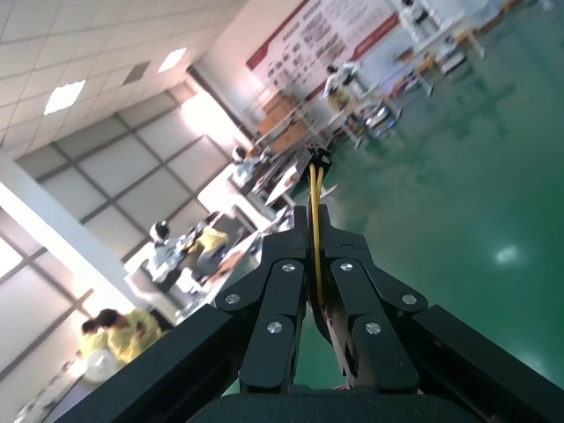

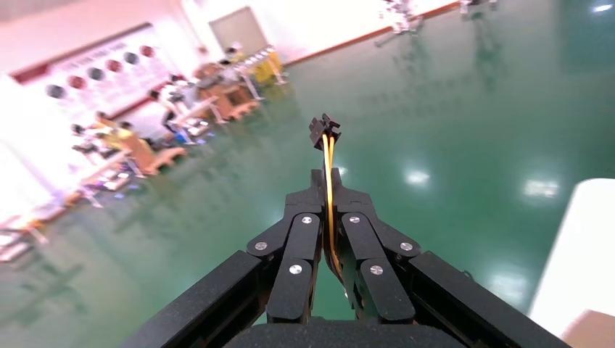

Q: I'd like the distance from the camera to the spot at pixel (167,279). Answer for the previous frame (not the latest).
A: about 4.14 m
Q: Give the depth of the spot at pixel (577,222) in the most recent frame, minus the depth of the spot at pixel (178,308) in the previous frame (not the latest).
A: -3.38 m
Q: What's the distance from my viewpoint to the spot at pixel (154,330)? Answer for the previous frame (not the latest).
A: about 4.09 m
